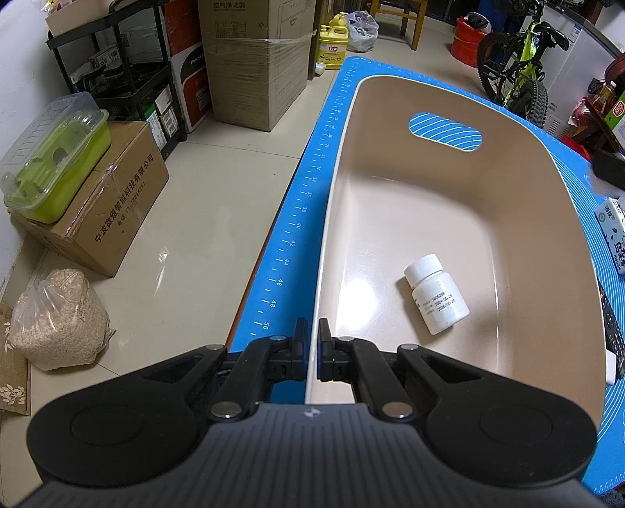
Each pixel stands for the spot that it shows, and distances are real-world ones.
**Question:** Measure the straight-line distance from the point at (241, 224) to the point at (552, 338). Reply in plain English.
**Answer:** Measured point to point, the point at (241, 224) and the point at (552, 338) are 766 millimetres apart.

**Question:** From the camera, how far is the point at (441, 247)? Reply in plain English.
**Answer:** The distance from the camera to the point at (441, 247) is 277 millimetres.

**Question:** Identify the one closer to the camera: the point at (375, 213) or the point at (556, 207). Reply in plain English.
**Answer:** Of the point at (375, 213) and the point at (556, 207), the camera is closer to the point at (556, 207).

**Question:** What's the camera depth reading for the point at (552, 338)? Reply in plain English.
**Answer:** The point at (552, 338) lies at roughly 175 millimetres from the camera.

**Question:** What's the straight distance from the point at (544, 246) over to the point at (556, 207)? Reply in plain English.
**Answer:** Straight-line distance, the point at (544, 246) to the point at (556, 207): 38 millimetres.

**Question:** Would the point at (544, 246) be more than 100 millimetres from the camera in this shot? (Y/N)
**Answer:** Y.

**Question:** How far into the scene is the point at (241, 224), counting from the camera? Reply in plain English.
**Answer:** Looking through the camera, the point at (241, 224) is about 807 millimetres away.

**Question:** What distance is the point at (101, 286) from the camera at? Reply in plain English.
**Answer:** The point at (101, 286) appears at a camera distance of 668 millimetres.

